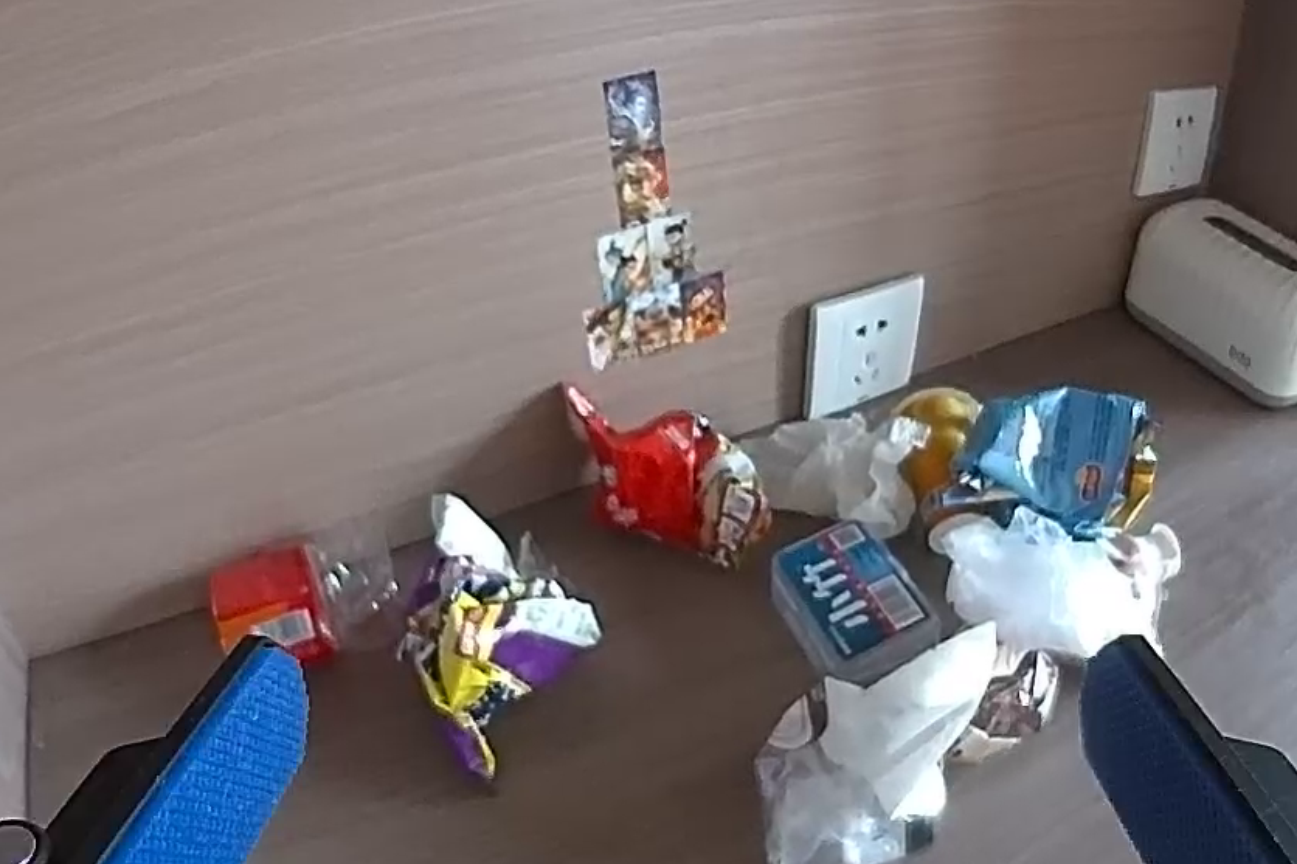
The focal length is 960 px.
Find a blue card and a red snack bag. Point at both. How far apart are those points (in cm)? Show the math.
Blue card: pixel (852, 602), depth ≈ 43.8 cm
Red snack bag: pixel (674, 480), depth ≈ 48.8 cm
Difference across the image ≈ 10.0 cm
Depth difference = 48.8 - 43.8 = 5.0 cm
Distance = √(difference across the image² + depth difference²) = √(10.0² + 5.0²) = 11.2 cm
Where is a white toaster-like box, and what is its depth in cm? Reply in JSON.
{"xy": [1241, 306], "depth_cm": 59.2}
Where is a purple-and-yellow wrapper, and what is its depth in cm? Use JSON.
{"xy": [489, 633], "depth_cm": 38.6}
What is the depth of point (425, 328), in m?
0.458
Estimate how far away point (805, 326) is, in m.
0.572
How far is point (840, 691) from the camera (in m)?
0.383
